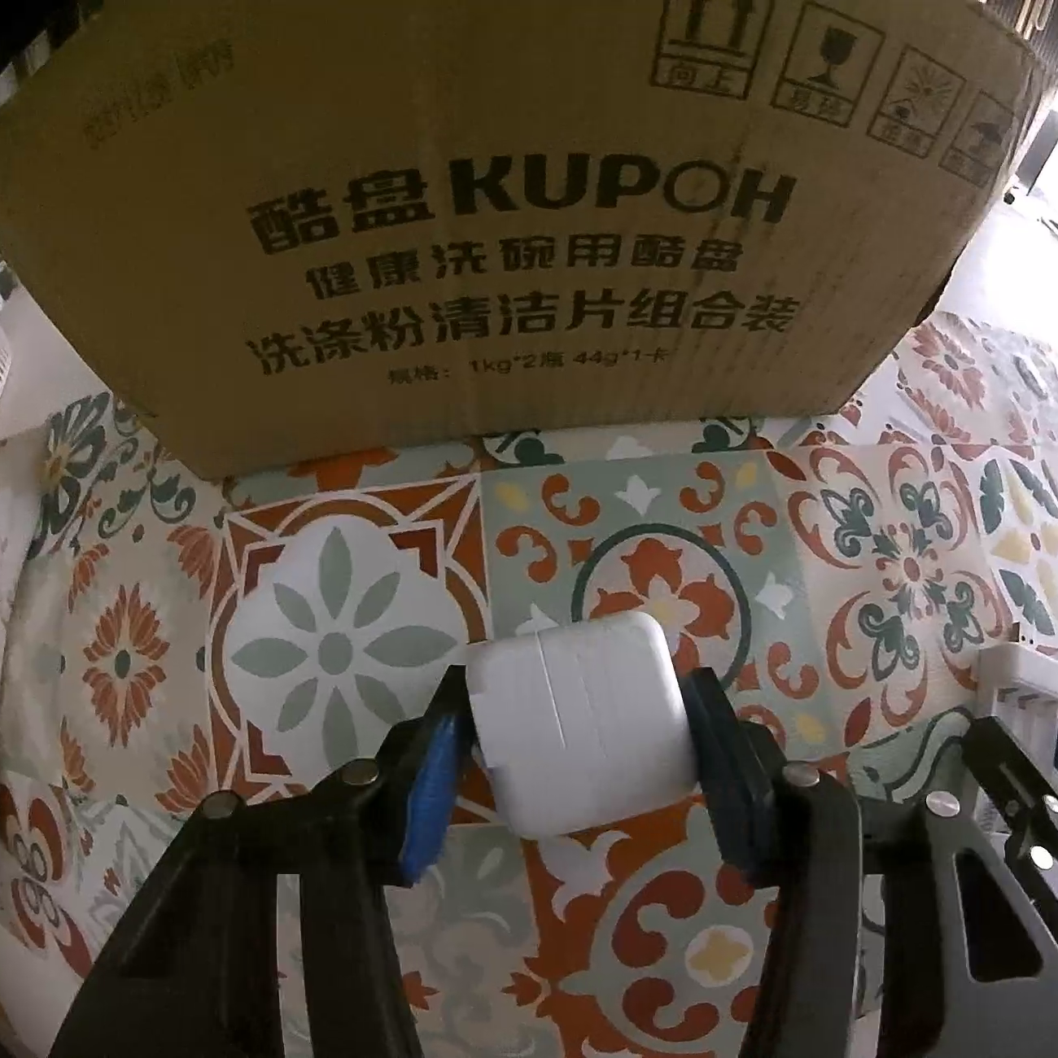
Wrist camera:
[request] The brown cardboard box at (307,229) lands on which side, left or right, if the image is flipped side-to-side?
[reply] right
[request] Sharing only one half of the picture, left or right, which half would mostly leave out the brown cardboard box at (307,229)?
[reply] right
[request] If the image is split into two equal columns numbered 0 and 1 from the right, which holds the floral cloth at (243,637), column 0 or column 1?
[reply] column 1
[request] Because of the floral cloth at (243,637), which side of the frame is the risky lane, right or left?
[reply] left
